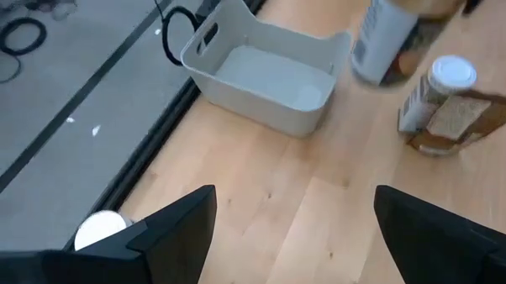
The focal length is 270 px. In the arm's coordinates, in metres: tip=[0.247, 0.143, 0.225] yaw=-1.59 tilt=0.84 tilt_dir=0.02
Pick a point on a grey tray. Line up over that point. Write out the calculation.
Grey tray: pixel (260, 80)
Going straight down, the gripper lands at: (289, 265)
Gap right in the image ≈ -0.036 m
Gap up in the image ≈ 0.264 m
Image right, in the arm's axes = (cos(yaw), sin(yaw)) = (cos(-1.59), sin(-1.59)) = (-0.019, -1.000)
Image up, in the arm's axes = (-sin(yaw), cos(yaw)) = (1.000, -0.019)
Move = gap right * image right + gap up * image up = -0.036 * (-0.019, -1.000) + 0.264 * (1.000, -0.019) = (0.265, 0.031) m
New position = tip + move = (0.247, 0.143) + (0.265, 0.031) = (0.512, 0.174) m
Length of the move = sqrt(0.265^2 + 0.031^2) = 0.267 m
Lined up before moving (within 0.02 m)? 0.267 >= 0.02, so no
